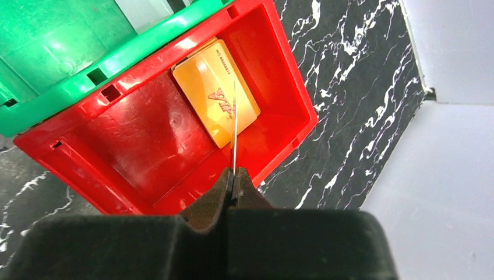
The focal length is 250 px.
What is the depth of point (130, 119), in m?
0.208
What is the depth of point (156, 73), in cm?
13.9
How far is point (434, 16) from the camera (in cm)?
42.0
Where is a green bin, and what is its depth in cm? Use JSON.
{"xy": [52, 46], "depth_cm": 17.3}
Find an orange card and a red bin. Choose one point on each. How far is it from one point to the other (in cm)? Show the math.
Orange card: at (212, 87), depth: about 23.2 cm
Red bin: at (145, 157), depth: about 22.1 cm
Difference in the image plane: about 8.5 cm
Depth difference = 23.2 - 22.1 = 1.1 cm
Straight-line distance = sqrt(difference in the image plane^2 + depth difference^2) = sqrt(8.5^2 + 1.1^2) = 8.6 cm
